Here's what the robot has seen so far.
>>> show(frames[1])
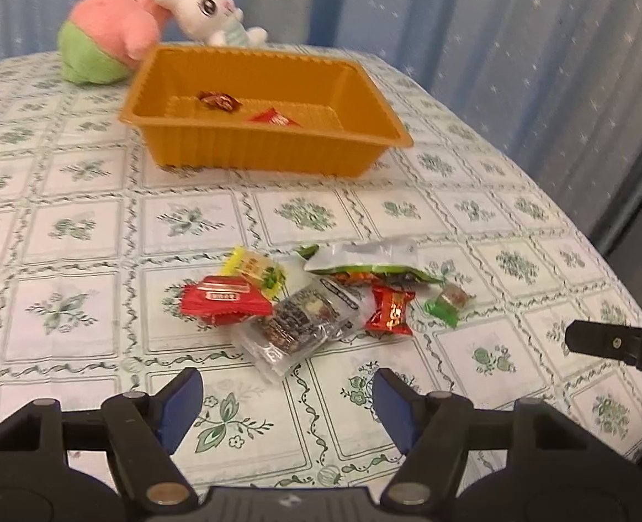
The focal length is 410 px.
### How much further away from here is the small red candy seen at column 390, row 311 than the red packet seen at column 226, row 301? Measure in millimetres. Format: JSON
{"value_mm": 54}

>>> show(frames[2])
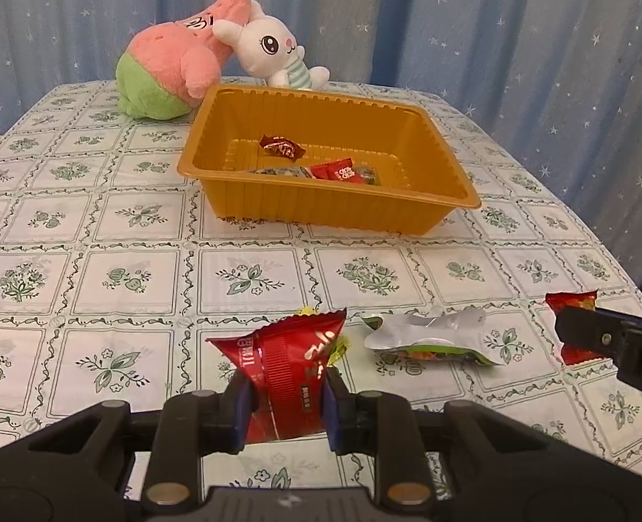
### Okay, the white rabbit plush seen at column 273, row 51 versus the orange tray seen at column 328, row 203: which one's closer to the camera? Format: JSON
{"value": "orange tray"}

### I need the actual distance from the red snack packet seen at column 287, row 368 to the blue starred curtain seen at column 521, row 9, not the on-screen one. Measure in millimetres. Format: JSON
{"value_mm": 958}

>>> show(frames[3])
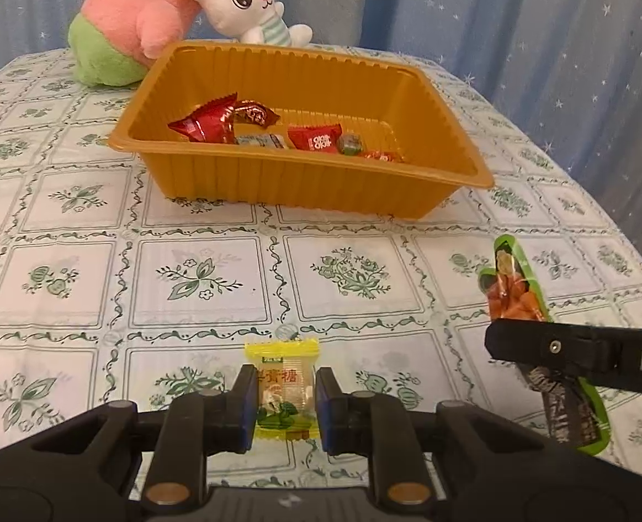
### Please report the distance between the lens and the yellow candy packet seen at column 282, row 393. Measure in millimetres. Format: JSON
{"value_mm": 132}

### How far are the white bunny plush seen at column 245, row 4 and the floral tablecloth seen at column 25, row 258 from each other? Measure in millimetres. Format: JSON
{"value_mm": 377}

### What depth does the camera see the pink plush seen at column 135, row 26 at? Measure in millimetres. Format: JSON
{"value_mm": 360}

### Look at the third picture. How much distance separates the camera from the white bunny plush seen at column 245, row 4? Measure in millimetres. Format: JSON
{"value_mm": 418}

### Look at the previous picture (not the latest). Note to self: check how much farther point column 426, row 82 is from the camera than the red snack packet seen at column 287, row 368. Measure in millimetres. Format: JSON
{"value_mm": 702}

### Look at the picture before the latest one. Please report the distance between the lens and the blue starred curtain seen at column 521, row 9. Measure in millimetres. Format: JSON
{"value_mm": 717}

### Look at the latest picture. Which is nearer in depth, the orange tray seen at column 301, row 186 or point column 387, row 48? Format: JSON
{"value": "orange tray seen at column 301, row 186"}

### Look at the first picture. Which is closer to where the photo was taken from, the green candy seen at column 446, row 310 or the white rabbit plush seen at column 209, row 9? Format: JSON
{"value": "green candy"}

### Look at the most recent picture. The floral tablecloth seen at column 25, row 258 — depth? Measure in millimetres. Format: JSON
{"value_mm": 230}

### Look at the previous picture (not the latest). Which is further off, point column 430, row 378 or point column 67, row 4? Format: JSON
{"value": "point column 67, row 4"}

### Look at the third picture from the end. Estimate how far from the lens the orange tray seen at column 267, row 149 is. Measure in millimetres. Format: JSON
{"value_mm": 367}

